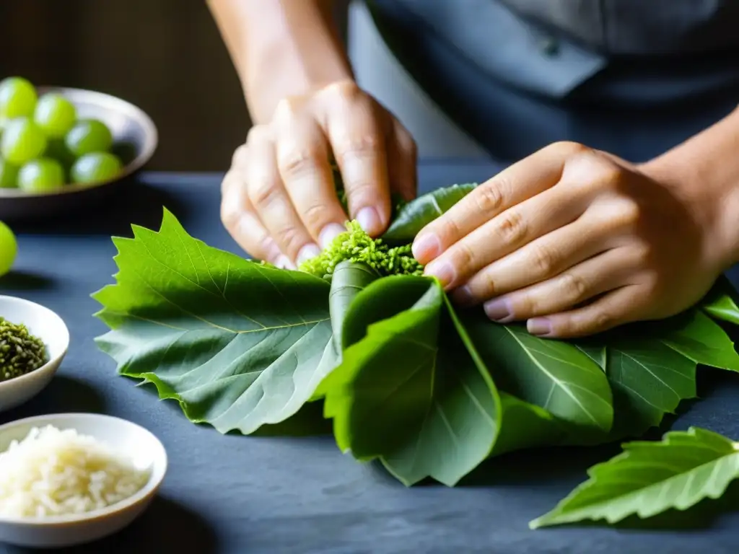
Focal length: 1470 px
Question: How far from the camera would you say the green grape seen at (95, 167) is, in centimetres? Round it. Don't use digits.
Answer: Sixty-five centimetres

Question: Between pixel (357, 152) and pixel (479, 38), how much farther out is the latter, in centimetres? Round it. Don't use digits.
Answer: Thirteen centimetres

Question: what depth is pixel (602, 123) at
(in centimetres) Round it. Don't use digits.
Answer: Seventy centimetres

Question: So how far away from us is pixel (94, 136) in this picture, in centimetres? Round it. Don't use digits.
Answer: Sixty-six centimetres

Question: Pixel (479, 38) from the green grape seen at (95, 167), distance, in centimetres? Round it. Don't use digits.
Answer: Nineteen centimetres

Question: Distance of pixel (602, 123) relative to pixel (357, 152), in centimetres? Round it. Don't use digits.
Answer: Eighteen centimetres

